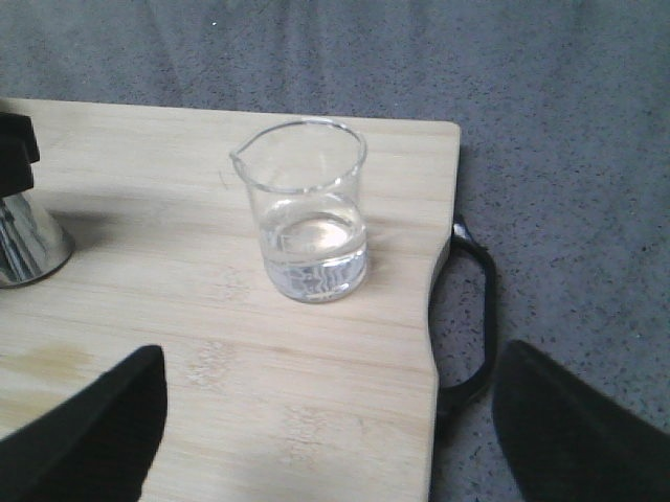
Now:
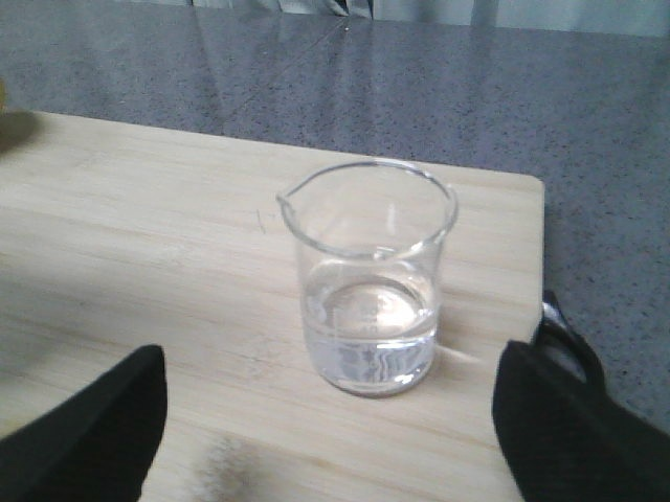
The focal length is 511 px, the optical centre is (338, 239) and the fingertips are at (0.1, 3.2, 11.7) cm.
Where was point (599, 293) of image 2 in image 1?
[503, 213]
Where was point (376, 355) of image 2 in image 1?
[320, 271]
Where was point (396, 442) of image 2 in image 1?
[338, 331]
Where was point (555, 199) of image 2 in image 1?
[474, 140]
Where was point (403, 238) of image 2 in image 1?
[329, 178]
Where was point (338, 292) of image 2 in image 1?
[288, 228]
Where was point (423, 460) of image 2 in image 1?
[358, 340]
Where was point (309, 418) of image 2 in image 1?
[272, 322]
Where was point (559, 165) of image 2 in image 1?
[479, 111]
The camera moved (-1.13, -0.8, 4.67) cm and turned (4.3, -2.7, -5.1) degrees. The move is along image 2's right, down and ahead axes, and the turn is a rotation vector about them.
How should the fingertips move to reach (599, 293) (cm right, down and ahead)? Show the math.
Same point in image 1: (503, 213)
Lens distortion: small
With the camera's turn undone = (503, 213) rotated by (-4.3, 2.7, 5.1) degrees = (530, 267)
Shift in x = 530 − 599 = -69 px
Pixels from centre = 530 − 338 = 192 px
Depth = (focal length × move right − pixels from centre × move ahead) / shift = (511 × (-1.13) − 192 × 4.67) / (-69) = (-577.43 − 896.64) / (-69) = -1474.07 / (-69) = 21.4 cm
Right of the camera ≈ 10.8 cm
Down from the camera ≈ 2.2 cm
Offset = (right, down, depth) − fingertips = (10.8, 2.2, 21.4) − (0.1, 3.2, 11.7) = (10.7, -1.0, 9.7) cm
Would closing now pinch that exact spot? no
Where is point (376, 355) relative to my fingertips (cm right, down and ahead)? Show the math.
Same point in image 1: (320, 271)
Lens distortion: small
With the camera's turn undone = (320, 271) rotated by (-4.3, 2.7, 5.1) degrees = (340, 309)
Shift in y = 309 − 355 = -46 px
Pixels from centre = 309 − 239 = 70 px
Depth = (focal length × move down − pixels from centre × move ahead) / shift = (511 × (-0.8) − 70 × 4.67) / (-46) = (-408.8 − 326.9) / (-46) = -735.7 / (-46) = 16.0 cm
Right of the camera = (x − centre x) × depth / focal length = (376 − 338) × 16.0 / 511 = 1.2 cm
Down from the camera = (y − centre y) × depth / focal length = (355 − 239) × 16.0 / 511 = 3.6 cm
Offset = (right, down, depth) − fingertips = (1.2, 3.6, 16.0) − (0.1, 3.2, 11.7) = (1.1, 0.4, 4.3) cm
Would closing now pinch that exact spot? no
